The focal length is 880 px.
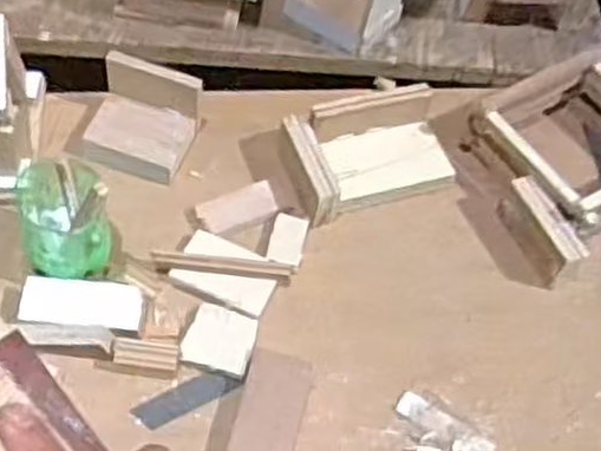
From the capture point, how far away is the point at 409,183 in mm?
655

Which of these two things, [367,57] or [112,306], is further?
[367,57]

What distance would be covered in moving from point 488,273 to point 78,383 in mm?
289

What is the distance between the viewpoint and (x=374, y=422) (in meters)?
0.55

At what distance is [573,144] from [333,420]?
0.31 meters

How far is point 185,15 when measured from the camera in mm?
714

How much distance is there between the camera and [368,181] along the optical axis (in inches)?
25.45

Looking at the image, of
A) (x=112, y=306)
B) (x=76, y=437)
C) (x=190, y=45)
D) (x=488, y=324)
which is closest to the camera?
(x=76, y=437)

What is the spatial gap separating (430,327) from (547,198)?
122 mm

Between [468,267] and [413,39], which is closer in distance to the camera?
[468,267]

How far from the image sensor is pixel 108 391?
1.783 ft

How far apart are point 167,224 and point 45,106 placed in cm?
14.0

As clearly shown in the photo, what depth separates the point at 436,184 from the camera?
66.1 centimetres

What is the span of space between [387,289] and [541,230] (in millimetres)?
109

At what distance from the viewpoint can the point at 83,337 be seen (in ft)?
1.75

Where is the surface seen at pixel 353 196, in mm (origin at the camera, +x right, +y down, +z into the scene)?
(37, -20, 641)

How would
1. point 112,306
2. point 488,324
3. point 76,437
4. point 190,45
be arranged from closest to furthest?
point 76,437, point 112,306, point 488,324, point 190,45

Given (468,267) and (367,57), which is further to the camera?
(367,57)

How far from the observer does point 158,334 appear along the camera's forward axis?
560mm

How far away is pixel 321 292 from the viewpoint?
59.8 centimetres

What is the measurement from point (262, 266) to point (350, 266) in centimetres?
6.3

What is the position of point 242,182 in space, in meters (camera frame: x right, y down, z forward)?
(-0.043, -0.031, 0.648)

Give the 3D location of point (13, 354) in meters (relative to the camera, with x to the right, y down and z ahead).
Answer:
(-0.119, 0.053, 0.349)
